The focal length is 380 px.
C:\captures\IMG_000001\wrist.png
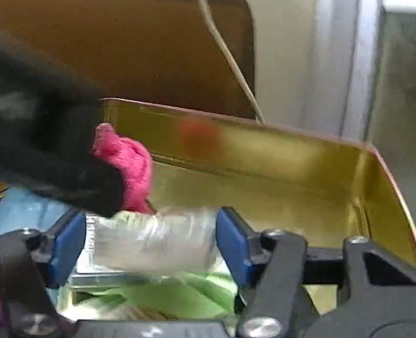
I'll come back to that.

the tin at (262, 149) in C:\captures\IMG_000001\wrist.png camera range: 16 inches
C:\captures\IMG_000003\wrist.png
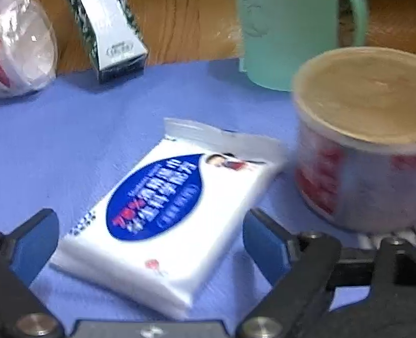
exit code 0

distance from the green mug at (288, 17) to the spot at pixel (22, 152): 8 inches
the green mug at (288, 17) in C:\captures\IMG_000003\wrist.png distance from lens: 9 inches
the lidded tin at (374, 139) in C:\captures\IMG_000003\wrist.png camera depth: 5 inches
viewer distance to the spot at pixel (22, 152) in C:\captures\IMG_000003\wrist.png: 10 inches
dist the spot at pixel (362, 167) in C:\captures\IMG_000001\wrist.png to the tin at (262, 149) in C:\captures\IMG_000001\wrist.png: 4 inches
